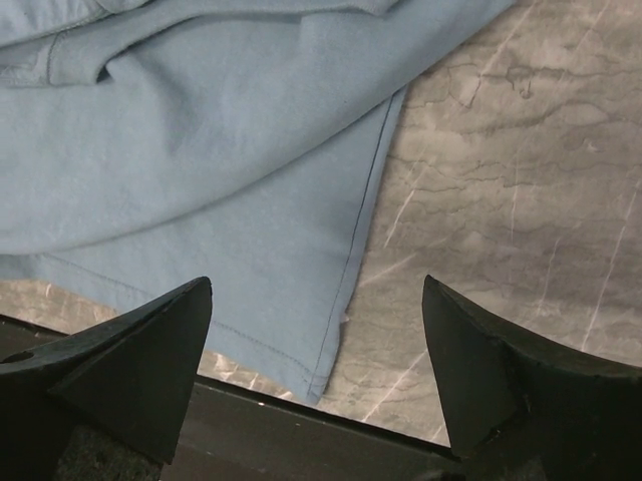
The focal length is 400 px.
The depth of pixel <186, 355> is 12.2 cm.
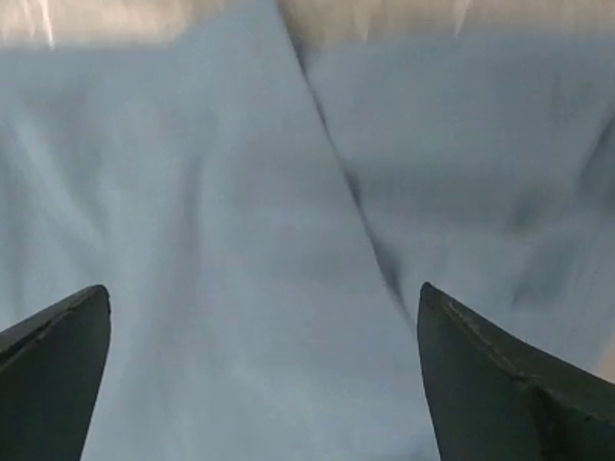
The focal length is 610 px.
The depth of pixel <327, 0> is 22.2 cm.
